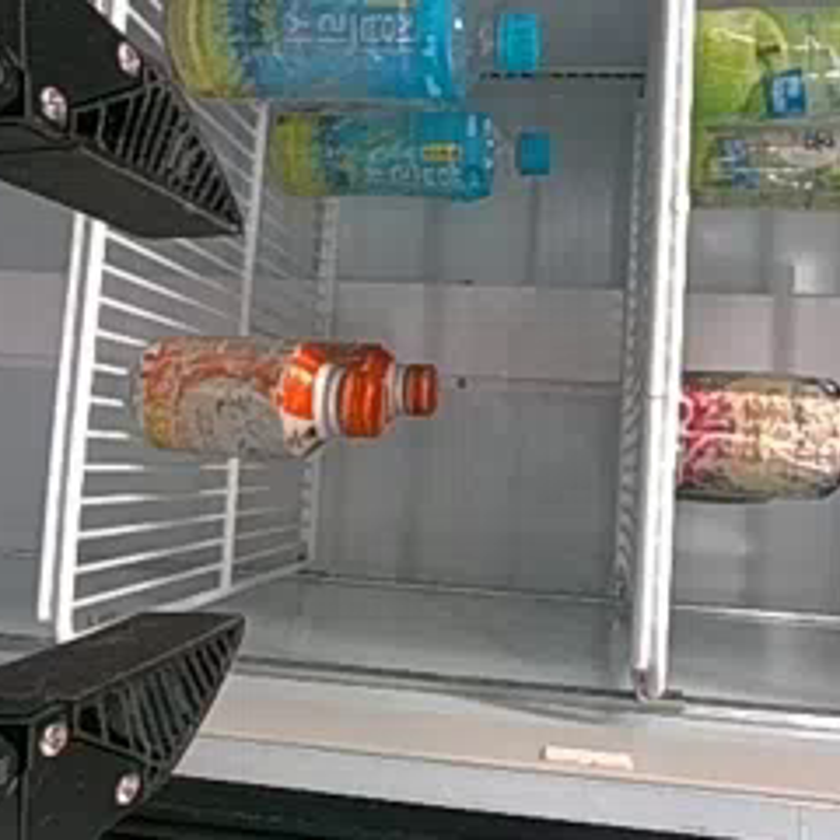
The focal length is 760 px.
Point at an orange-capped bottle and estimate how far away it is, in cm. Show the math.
Location: (253, 397)
Edge pixels: (285, 341), (285, 456)
Size in pixels = 456 - 341 = 115 px
True size ~ 6.2 cm
Depth = focal length * true size / size in pixels = 760 * 6.2 / 115 = 41.0 cm
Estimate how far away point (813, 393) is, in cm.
38.5
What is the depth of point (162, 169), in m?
0.151
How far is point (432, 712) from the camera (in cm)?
35.1
